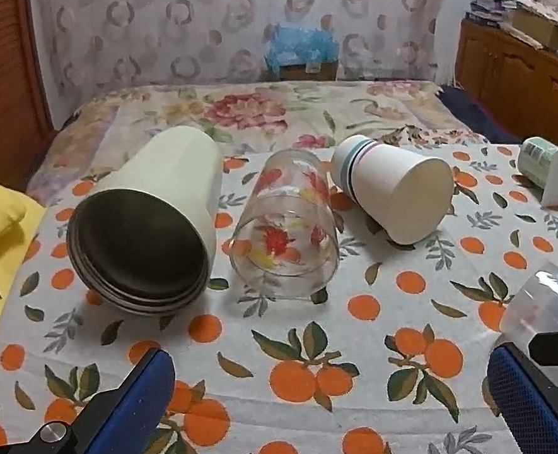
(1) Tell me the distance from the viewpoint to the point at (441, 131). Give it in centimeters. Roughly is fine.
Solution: 109 centimeters.
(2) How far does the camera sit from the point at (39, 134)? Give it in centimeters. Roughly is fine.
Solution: 106 centimeters.
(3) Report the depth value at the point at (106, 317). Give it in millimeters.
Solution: 237 millimeters.
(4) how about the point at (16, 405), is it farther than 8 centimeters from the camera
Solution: Yes.
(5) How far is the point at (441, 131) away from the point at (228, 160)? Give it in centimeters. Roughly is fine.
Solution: 91 centimeters.
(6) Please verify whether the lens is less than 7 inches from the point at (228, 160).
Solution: No.
